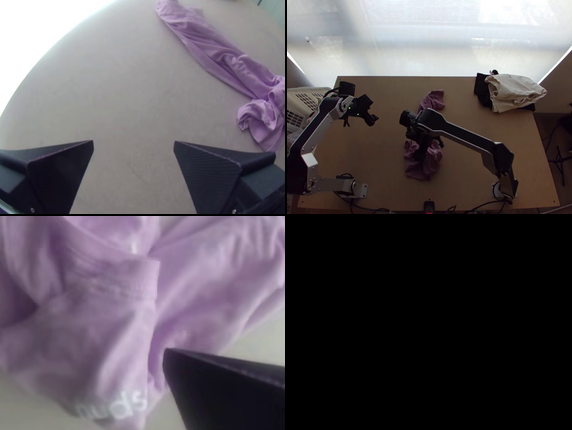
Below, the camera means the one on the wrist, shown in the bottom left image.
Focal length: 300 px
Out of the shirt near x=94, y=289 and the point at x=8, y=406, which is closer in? The shirt near x=94, y=289 sits closer.
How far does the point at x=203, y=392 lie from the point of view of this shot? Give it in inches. Close to 3.5in.
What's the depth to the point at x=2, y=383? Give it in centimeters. 24.6cm from the camera.
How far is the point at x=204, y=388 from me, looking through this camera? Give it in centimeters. The point at x=204, y=388 sits about 8.9cm away.
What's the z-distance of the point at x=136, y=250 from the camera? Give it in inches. Somewhere near 7.6in.
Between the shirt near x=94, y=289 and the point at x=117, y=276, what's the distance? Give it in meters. About 0.015m, straight-line.
